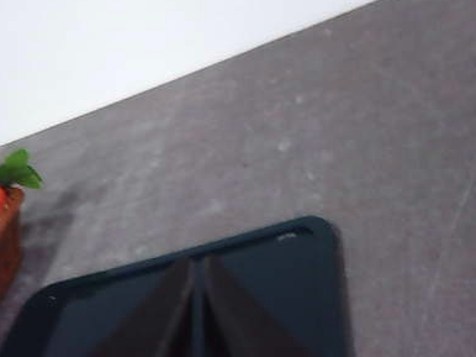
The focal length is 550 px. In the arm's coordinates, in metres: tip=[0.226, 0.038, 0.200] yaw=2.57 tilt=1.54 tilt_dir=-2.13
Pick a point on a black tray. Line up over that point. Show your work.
Black tray: pixel (284, 276)
Going straight down, the gripper lands: below the picture
Offset right in the picture ≈ -0.019 m
Offset up in the picture ≈ 0.203 m
Picture right, in the arm's axes = (cos(yaw), sin(yaw)) = (cos(2.57), sin(2.57)) = (-0.841, 0.541)
Picture up, in the arm's axes = (-sin(yaw), cos(yaw)) = (-0.541, -0.841)
Move = offset right * picture right + offset up * picture up = -0.019 * (-0.841, 0.541) + 0.203 * (-0.541, -0.841) = (-0.094, -0.181) m
Goal = tip + move = (0.226, 0.038) + (-0.094, -0.181) = (0.132, -0.143) m
Distance to move = sqrt((-0.094)^2 + (-0.181)^2) = 0.204 m
Lined up already (within 0.02 m)? 0.204 >= 0.02, so no
